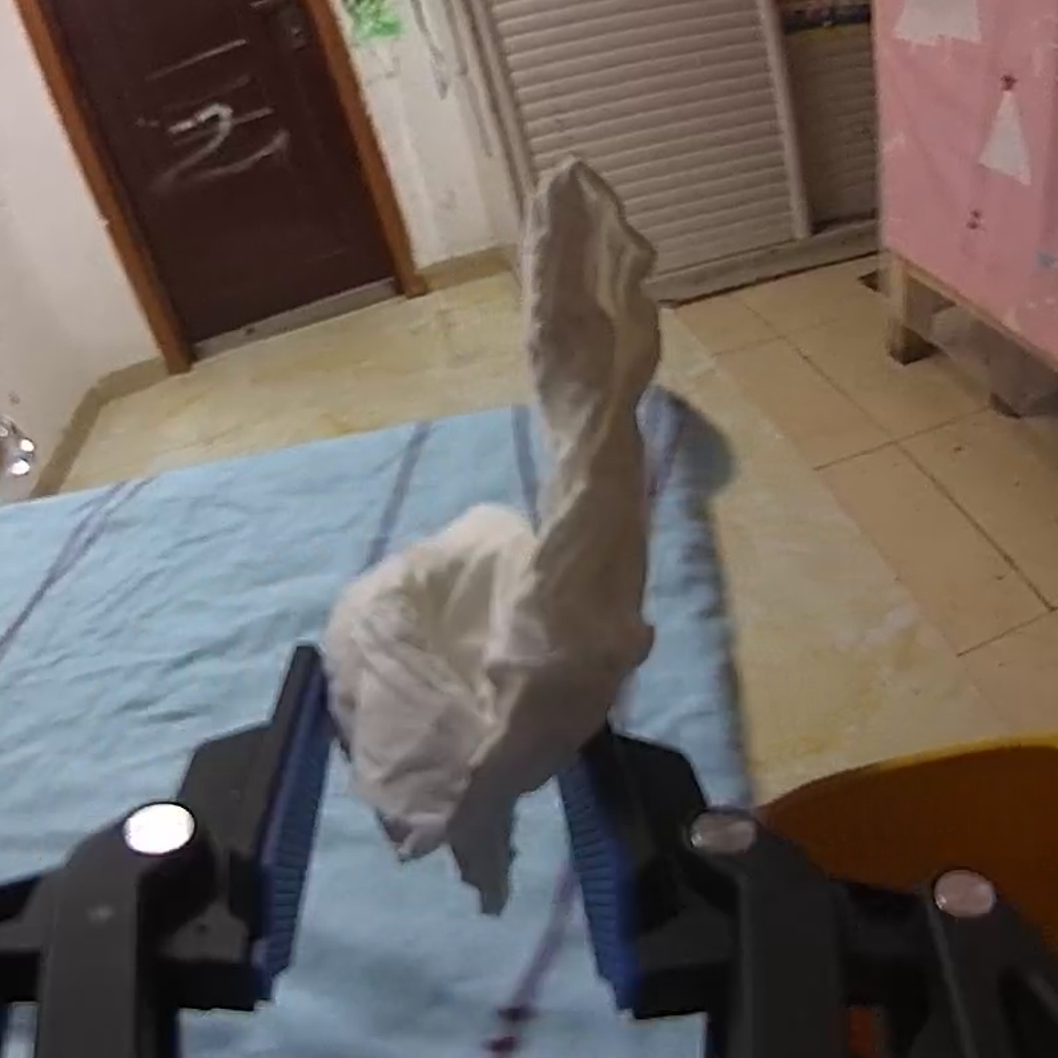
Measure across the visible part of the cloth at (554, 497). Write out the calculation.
Physical size: about 7.5 cm
Edges: (390, 838), (650, 298)
Size in pixels = sqrt((650 - 390)^2 + (838 - 298)^2) = 599 px
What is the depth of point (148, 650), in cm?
28.5
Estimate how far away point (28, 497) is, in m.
2.087
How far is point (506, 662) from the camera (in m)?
0.090
